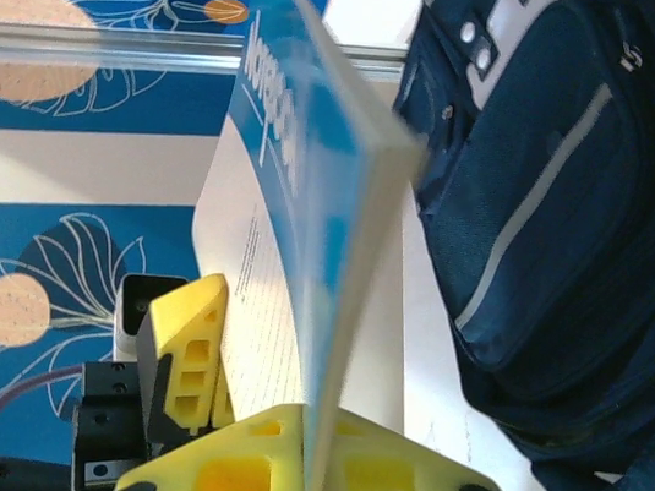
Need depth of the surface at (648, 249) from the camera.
21.9 centimeters
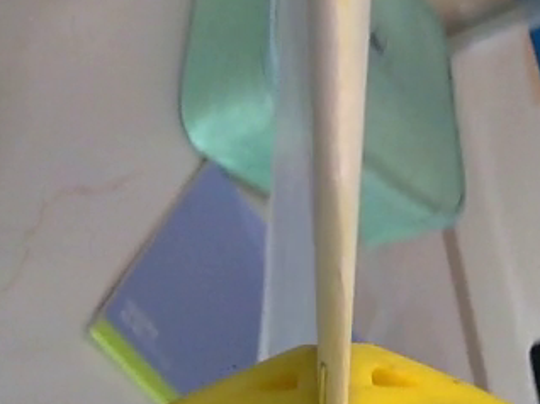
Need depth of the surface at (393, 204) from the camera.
50.4 centimeters
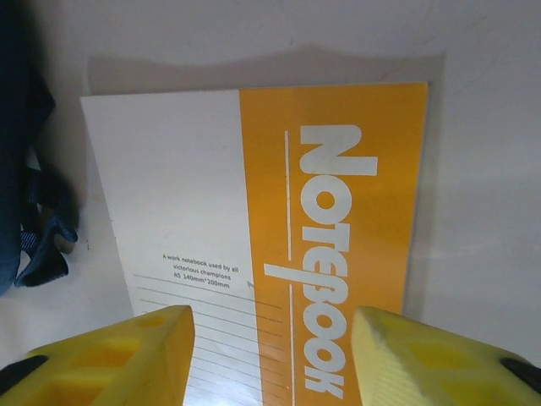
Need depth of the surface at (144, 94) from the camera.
13.4 centimeters
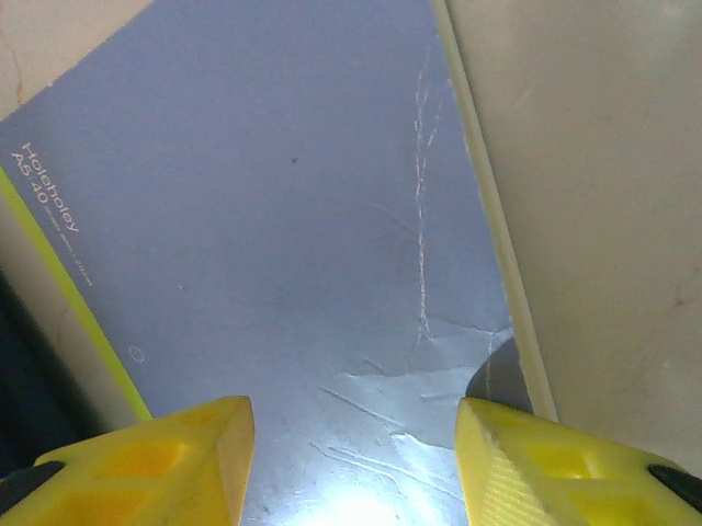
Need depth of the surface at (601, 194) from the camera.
6.8 centimeters
